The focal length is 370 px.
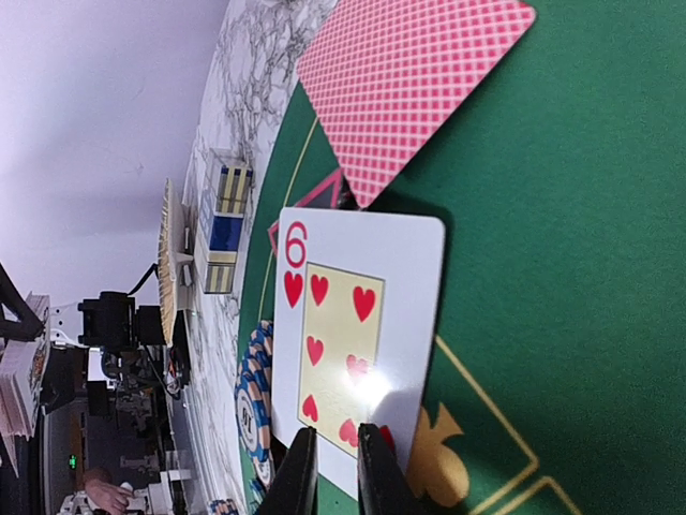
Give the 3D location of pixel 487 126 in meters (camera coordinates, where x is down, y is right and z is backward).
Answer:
(-0.027, 0.033, -0.071)

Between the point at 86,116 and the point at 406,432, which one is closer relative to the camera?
the point at 406,432

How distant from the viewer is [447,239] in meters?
0.081

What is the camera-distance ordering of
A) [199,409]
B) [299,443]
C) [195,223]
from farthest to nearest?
[195,223] > [199,409] > [299,443]

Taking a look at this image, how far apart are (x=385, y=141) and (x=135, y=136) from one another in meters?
0.578

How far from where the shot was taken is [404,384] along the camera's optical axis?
0.086 metres

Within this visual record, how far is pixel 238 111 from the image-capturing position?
27.3 centimetres

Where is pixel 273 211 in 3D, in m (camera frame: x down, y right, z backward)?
(-0.021, -0.029, -0.178)

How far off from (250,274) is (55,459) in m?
5.550

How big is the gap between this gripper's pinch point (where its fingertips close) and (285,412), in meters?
0.037

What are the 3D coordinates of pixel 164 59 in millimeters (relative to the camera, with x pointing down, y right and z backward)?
(-292, -254, -461)

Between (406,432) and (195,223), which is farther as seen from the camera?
(195,223)

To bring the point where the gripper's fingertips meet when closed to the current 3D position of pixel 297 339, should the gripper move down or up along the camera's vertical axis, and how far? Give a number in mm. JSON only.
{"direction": "up", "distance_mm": 25}

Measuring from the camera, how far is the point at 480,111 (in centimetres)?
7.2

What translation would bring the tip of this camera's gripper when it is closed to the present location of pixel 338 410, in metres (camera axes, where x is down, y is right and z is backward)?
(-0.005, 0.000, -0.011)

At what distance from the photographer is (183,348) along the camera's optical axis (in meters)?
0.467

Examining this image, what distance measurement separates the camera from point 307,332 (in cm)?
11.3

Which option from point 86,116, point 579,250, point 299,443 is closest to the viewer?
point 579,250

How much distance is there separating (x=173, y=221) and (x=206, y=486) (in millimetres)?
330

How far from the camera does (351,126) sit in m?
0.101

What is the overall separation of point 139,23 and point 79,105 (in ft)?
0.526

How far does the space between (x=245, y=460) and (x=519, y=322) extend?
0.213 meters

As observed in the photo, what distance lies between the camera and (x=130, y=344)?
0.484 meters

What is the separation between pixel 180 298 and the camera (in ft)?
1.435

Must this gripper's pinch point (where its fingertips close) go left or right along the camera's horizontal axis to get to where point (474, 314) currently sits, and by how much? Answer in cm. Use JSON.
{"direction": "right", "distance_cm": 2.8}

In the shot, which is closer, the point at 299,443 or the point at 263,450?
the point at 299,443
